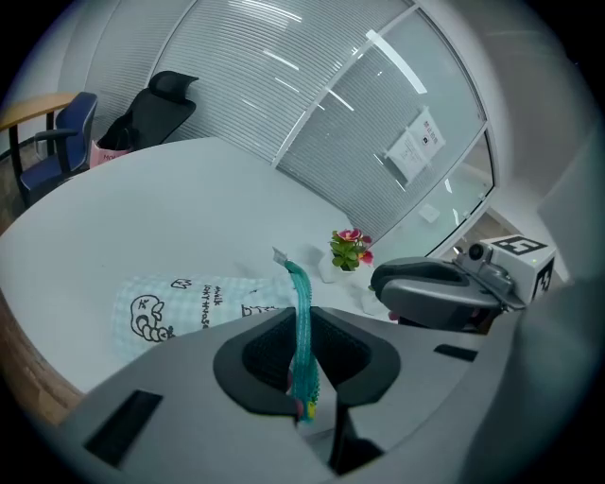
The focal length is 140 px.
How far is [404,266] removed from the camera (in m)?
0.110

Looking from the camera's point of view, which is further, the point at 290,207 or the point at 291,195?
the point at 291,195

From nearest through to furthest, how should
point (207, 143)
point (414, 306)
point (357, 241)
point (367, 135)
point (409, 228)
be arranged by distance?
1. point (414, 306)
2. point (357, 241)
3. point (207, 143)
4. point (367, 135)
5. point (409, 228)

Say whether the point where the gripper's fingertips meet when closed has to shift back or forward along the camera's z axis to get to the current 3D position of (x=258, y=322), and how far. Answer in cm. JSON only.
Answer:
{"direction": "back", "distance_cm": 3.3}

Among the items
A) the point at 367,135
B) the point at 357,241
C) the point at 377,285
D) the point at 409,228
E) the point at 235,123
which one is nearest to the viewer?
the point at 377,285

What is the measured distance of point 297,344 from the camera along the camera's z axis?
0.098 metres

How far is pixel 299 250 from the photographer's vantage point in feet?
1.258

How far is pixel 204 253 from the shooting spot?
217 millimetres

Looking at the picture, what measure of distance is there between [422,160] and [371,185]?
0.457m

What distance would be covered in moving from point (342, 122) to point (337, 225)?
612mm

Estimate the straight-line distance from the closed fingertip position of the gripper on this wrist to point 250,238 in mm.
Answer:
239

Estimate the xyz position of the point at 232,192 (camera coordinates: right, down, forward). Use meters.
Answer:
(-0.205, -0.140, 0.386)

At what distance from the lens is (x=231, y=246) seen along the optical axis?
263mm

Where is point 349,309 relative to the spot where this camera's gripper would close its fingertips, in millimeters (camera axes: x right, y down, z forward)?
(112, 123, 219)

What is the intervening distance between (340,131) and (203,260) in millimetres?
925

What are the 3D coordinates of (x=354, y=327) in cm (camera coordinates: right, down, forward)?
(3.1, 5.1, 7.2)

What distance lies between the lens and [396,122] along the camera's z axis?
650 mm

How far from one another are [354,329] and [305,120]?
92.2 centimetres

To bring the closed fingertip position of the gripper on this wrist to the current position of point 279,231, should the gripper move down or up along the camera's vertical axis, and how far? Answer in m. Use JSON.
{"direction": "up", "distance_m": 0.077}

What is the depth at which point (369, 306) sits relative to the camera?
34.4 cm

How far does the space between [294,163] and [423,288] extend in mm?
907

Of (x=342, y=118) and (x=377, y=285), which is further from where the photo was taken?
(x=342, y=118)

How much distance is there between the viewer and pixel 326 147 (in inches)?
30.25

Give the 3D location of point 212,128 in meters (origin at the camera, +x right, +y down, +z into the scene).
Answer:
(-0.526, -0.658, 0.630)

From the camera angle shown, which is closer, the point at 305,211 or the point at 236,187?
the point at 236,187

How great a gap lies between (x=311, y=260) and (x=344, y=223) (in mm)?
515

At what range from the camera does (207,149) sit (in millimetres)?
482
